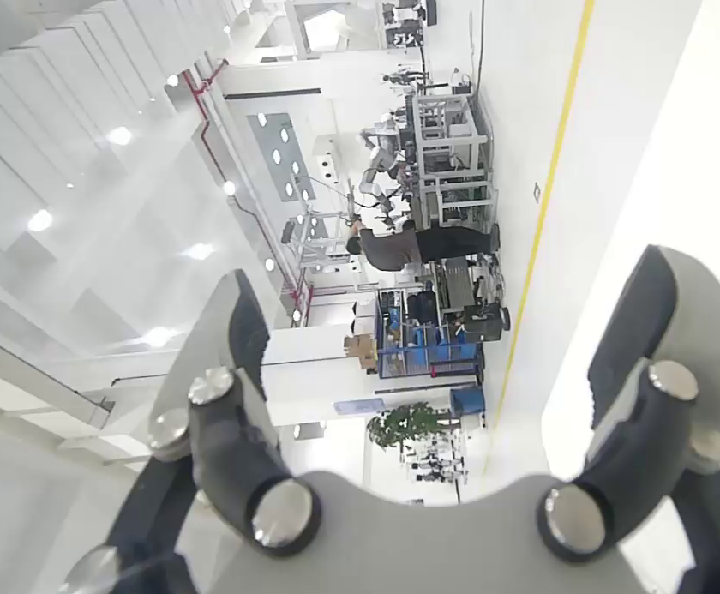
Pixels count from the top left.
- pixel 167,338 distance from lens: 5.75 metres
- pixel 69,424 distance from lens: 4.93 metres
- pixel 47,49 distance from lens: 3.05 metres
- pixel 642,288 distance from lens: 0.08 metres
